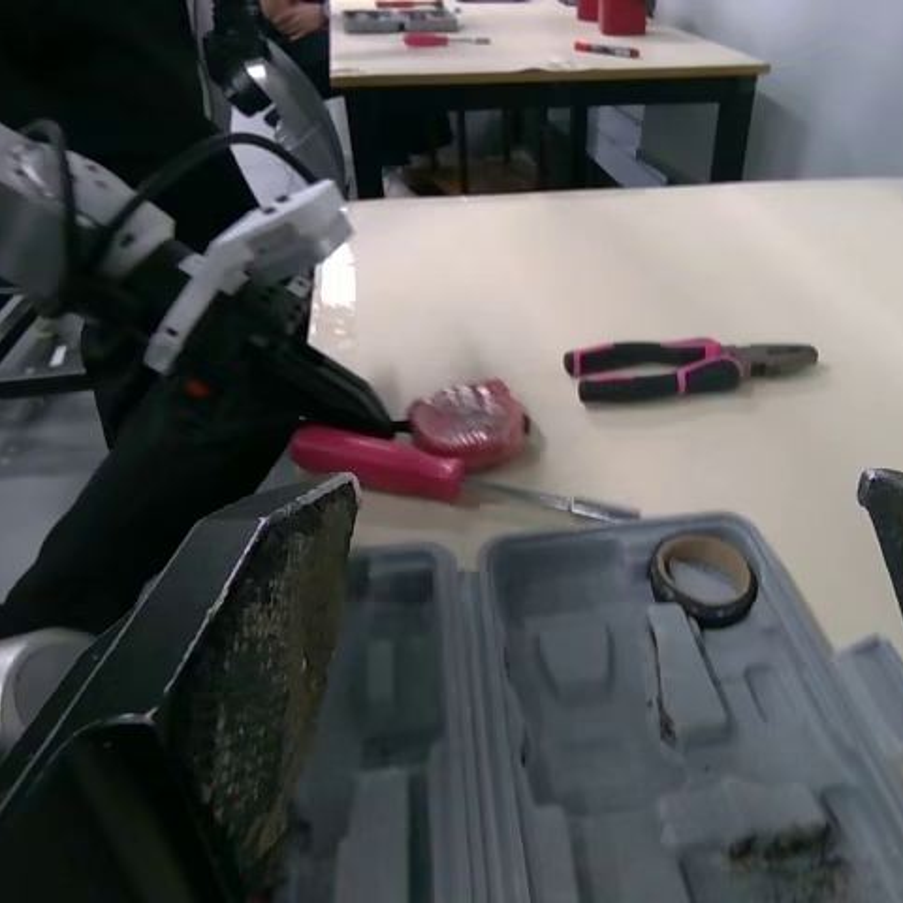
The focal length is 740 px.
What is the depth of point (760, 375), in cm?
43.9
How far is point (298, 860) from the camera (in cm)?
20.4
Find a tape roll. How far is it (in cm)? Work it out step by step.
Pixel: (697, 550)
Edge pixels: (656, 555), (752, 603)
Span in pixels = sqrt((752 - 656)^2 + (603 - 555)^2) = 107 px
True span ≈ 4.2 cm
Depth = focal length * true span / span in pixels = 740 * 4.2 / 107 = 29.0 cm
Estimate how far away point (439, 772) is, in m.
0.224
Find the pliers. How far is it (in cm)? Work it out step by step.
Pixel: (710, 365)
Edge pixels: (571, 375), (815, 362)
Span in pixels = sqrt((815 - 571)^2 + (375 - 362)^2) = 244 px
True span ≈ 14.5 cm
Depth = focal length * true span / span in pixels = 740 * 14.5 / 244 = 44.0 cm
